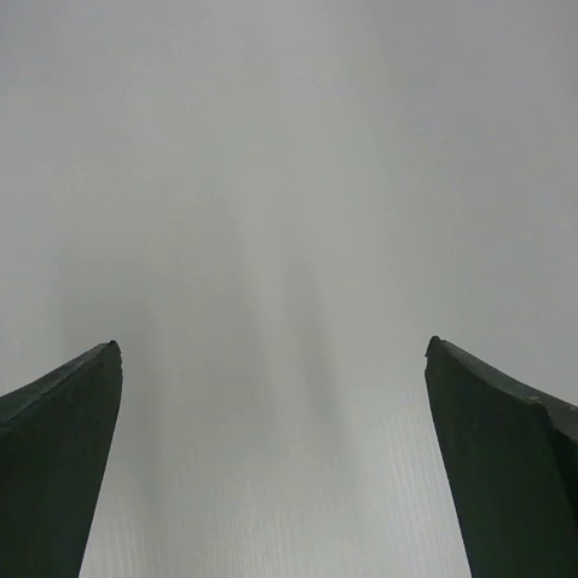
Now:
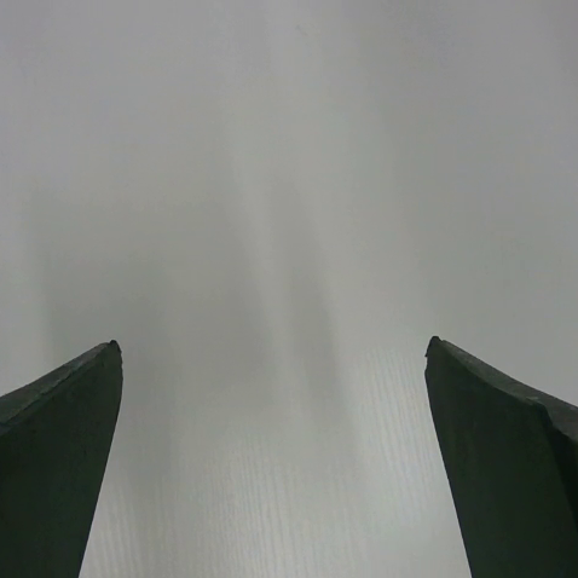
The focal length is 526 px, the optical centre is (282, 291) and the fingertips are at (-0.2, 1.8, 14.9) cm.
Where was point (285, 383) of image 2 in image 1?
[288, 394]
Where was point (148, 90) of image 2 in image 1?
[172, 129]
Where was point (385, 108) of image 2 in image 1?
[388, 146]
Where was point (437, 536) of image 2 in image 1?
[440, 550]
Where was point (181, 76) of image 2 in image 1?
[203, 118]
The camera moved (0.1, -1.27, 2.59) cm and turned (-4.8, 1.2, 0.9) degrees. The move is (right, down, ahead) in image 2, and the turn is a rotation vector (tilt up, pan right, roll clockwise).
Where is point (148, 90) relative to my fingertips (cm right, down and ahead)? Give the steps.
In image 1: (172, 129)
Lens distortion: too large to triangulate
Estimated depth ≈ 30.3 cm
Right of the camera = (x - centre x) · depth / focal length = (148 - 282) · 30.3 / 526 = -7.7 cm
Down from the camera = (y - centre y) · depth / focal length = (90 - 291) · 30.3 / 526 = -11.6 cm
Offset = (right, down, depth) - fingertips = (-7.7, -11.6, 30.3) - (-0.2, 1.8, 14.9) = (-7.5, -13.4, 15.4) cm
Between the fingers? no
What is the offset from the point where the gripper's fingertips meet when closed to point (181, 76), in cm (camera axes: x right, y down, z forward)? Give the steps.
In image 1: (203, 118)
Lens distortion: small
Without the rotation = (203, 118) rotated by (4.8, -1.2, -0.9) degrees = (186, 68)
Shift in y = 68 - 76 = -8 px, too small to triangulate
Estimated depth ≈ 31.2 cm
Right of the camera = (x - centre x) · depth / focal length = (181 - 282) · 31.2 / 526 = -6.0 cm
Down from the camera = (y - centre y) · depth / focal length = (76 - 291) · 31.2 / 526 = -12.8 cm
Offset = (right, down, depth) - fingertips = (-6.0, -12.8, 31.2) - (-0.2, 1.8, 14.9) = (-5.8, -14.6, 16.3) cm
Between the fingers? no
